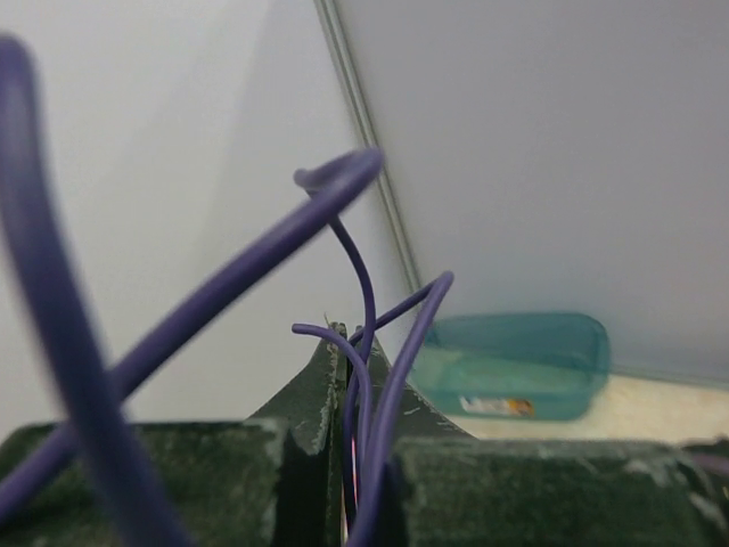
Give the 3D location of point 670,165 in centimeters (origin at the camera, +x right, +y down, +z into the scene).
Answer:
(47.4, -16.7, 77.2)

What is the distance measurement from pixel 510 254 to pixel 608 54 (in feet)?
1.32

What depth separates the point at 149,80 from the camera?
680 mm

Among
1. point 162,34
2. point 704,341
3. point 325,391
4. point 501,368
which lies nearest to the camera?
point 325,391

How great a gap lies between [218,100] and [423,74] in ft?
1.28

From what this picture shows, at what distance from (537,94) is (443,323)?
560mm

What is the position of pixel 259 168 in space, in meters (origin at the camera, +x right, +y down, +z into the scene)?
(-0.181, -0.180, 0.838)

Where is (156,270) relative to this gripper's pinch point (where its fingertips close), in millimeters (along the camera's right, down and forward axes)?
(-297, -23, 552)

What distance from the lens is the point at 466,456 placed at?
1.29 inches

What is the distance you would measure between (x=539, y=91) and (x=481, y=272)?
0.40 m

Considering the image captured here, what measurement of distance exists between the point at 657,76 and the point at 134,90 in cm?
74.8

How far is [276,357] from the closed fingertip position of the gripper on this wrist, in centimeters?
75.8

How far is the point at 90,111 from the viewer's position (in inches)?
24.42

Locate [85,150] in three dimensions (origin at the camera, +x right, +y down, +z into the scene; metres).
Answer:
(-0.359, -0.158, 0.619)

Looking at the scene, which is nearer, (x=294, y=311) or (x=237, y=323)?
(x=237, y=323)

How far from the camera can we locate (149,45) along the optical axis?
67.8cm

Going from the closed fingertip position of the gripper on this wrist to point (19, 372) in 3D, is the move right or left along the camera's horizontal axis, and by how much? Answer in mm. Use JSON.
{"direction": "left", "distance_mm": 408}

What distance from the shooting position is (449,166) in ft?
3.25

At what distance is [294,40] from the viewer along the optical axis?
0.89 m

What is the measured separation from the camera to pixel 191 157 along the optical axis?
73.8cm

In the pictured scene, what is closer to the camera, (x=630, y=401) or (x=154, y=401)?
(x=154, y=401)

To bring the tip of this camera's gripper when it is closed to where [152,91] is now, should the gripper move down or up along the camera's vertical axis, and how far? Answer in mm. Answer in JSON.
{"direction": "up", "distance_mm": 277}

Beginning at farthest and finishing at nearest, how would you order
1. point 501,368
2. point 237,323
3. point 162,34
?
point 501,368 → point 237,323 → point 162,34

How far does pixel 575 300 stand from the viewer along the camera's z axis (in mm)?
982

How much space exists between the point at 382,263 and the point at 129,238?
0.57 m

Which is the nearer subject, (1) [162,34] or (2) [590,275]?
(1) [162,34]

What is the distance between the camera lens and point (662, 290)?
34.47 inches
